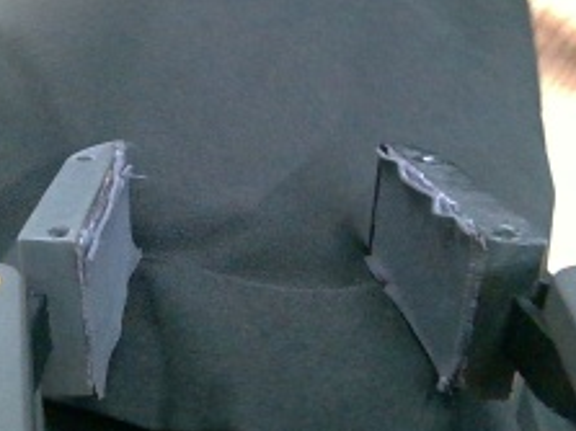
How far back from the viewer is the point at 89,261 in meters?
0.077

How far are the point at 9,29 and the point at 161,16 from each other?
48 mm

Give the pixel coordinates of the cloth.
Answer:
[231,27]

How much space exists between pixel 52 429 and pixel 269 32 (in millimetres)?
139

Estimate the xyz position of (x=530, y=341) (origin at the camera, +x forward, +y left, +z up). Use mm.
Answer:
(79, -30, -16)

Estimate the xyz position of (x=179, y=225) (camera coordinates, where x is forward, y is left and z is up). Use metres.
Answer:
(0.140, 0.028, -0.003)

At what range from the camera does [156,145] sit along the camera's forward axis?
15.6 centimetres

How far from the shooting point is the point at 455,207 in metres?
0.088

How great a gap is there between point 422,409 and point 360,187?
2.68 inches

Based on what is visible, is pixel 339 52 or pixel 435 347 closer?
pixel 435 347

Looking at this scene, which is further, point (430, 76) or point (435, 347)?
point (430, 76)

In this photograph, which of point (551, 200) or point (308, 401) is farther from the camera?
point (551, 200)

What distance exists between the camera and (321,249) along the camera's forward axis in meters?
0.152

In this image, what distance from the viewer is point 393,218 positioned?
4.44 inches

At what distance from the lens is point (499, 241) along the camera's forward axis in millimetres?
79

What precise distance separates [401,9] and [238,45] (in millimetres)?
66

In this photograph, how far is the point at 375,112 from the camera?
187mm

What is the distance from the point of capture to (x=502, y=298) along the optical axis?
8.2 centimetres
